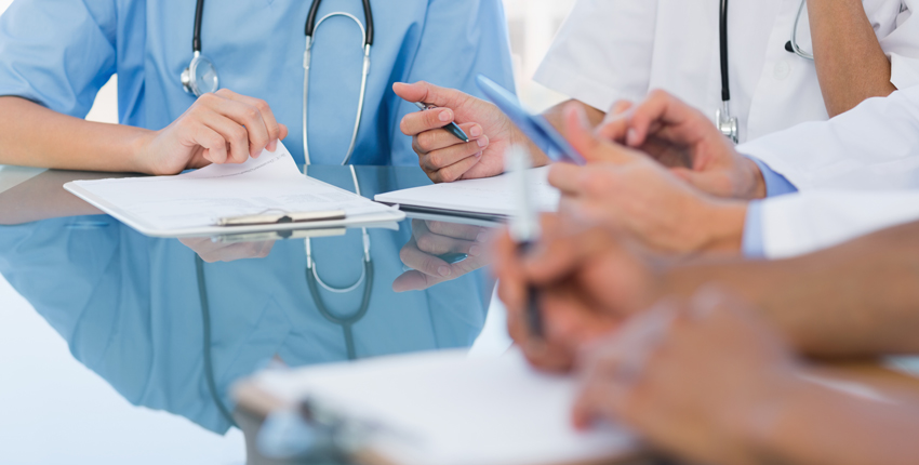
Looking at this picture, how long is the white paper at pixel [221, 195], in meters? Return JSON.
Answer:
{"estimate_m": 0.326}
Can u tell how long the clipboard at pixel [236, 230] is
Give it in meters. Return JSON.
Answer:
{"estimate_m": 0.311}
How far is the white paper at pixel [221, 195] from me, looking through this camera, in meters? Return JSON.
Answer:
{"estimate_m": 1.040}
